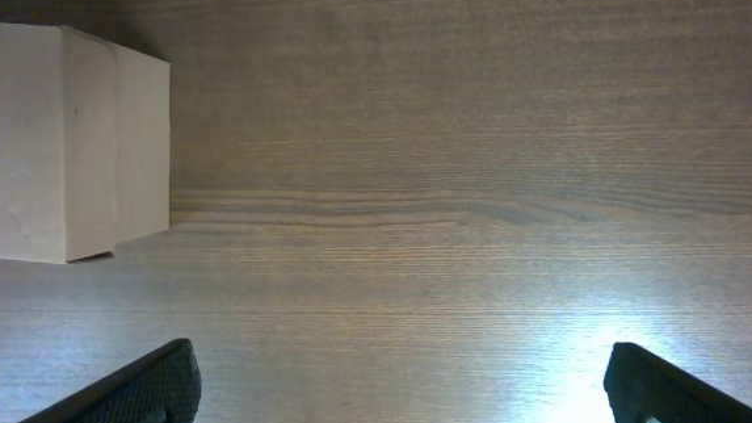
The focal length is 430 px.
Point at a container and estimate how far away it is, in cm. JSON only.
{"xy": [68, 141], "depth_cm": 24.6}
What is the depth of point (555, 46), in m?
0.317
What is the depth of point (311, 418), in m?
0.360
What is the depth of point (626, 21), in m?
0.312
